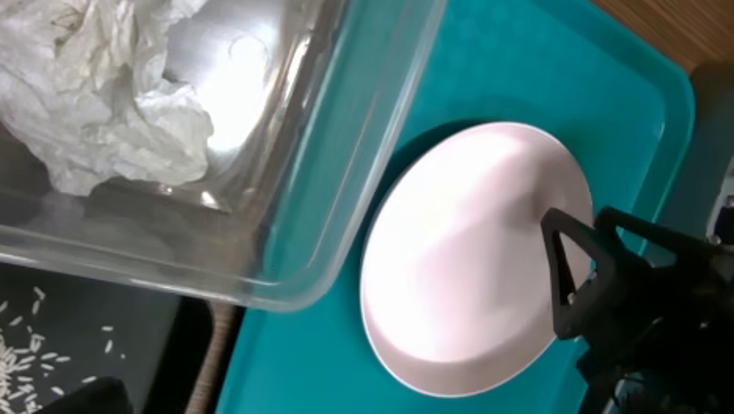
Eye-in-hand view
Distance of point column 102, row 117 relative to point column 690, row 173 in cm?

It comes to 40.8 cm.

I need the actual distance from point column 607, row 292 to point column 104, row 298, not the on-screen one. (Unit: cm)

Approximately 25.8 cm.

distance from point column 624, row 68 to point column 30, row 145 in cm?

They're about 37.1 cm apart.

